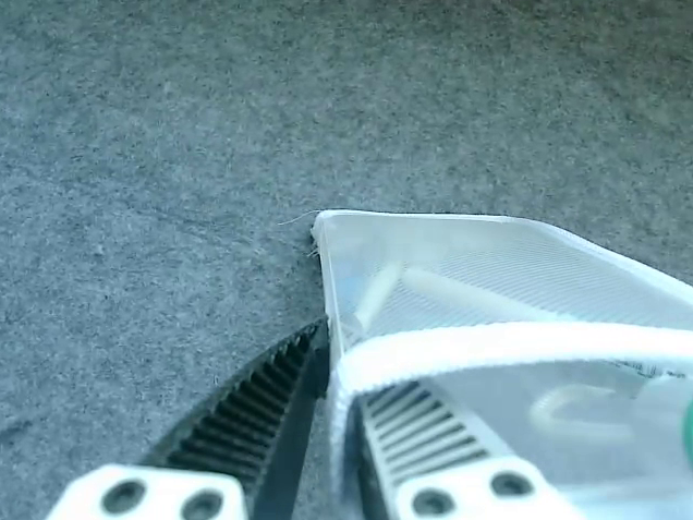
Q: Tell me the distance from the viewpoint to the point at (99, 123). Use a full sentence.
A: The point at (99, 123) sits 12 inches from the camera.
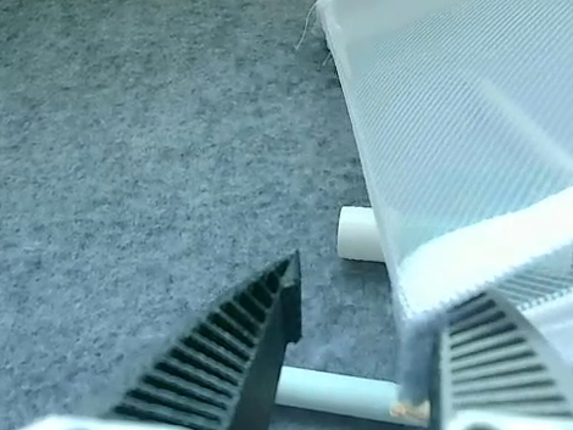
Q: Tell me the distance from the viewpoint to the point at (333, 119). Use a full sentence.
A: The point at (333, 119) sits 10 inches from the camera.
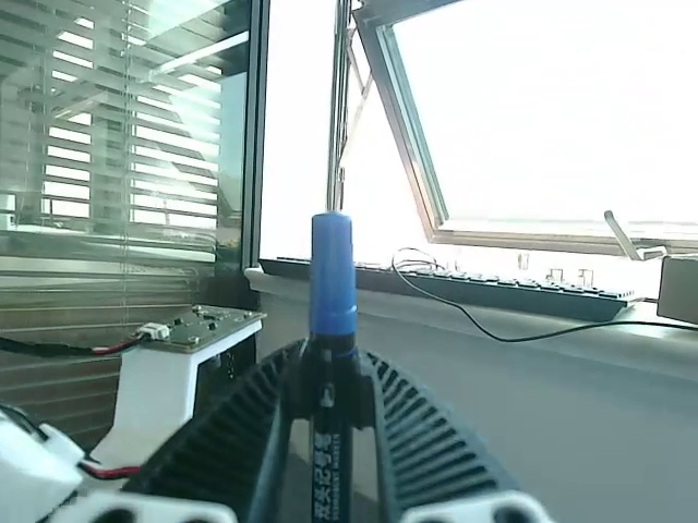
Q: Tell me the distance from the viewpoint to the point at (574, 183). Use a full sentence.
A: The point at (574, 183) sits 31 inches from the camera.
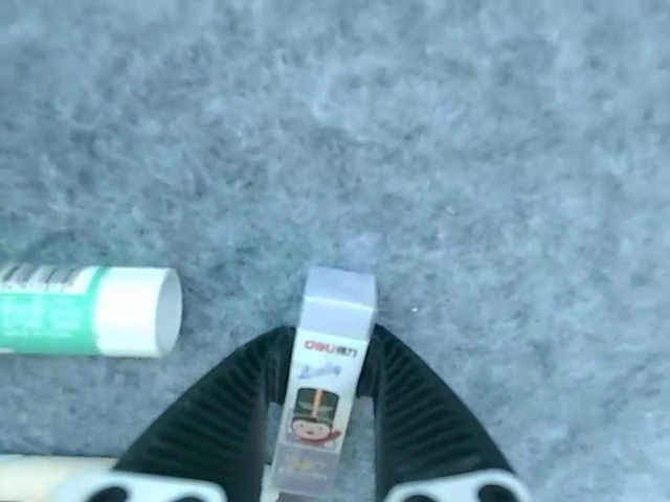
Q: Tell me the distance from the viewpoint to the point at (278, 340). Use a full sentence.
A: The point at (278, 340) sits 4 inches from the camera.
